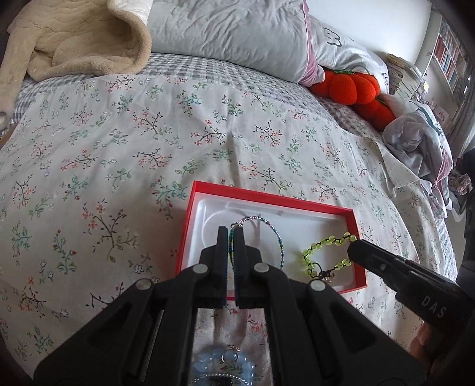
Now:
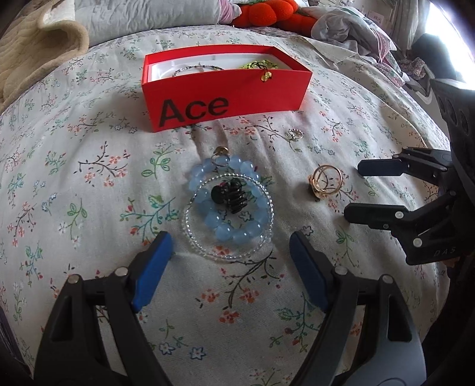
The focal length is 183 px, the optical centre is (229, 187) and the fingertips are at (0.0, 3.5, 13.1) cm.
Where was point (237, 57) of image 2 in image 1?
[307, 218]
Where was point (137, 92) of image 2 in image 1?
[173, 206]
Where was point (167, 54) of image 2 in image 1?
[224, 189]
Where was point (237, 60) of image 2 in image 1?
[305, 222]
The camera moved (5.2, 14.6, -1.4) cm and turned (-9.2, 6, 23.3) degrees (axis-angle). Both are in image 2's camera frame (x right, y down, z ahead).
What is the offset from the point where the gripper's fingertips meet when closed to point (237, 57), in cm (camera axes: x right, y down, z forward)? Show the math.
Match in image 1: (307, 218)
Lens distortion: too large to triangulate
Depth ≈ 19.7 cm
Right of the camera ≈ 1.1 cm
Down from the camera ≈ -17.1 cm
From the fingertips = (right, down, depth) - fingertips = (1.1, -17.1, 19.7) - (0.0, 3.5, 13.1) = (1.1, -20.6, 6.6) cm
Between the fingers? no
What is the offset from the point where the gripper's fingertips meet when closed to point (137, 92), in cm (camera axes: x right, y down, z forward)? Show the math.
Match in image 1: (173, 206)
Lens distortion: too large to triangulate
Depth ≈ 20.1 cm
Right of the camera ≈ -12.4 cm
Down from the camera ≈ -12.9 cm
From the fingertips = (right, down, depth) - fingertips = (-12.4, -12.9, 20.1) - (0.0, 3.5, 13.1) = (-12.4, -16.4, 7.0) cm
Between the fingers? no
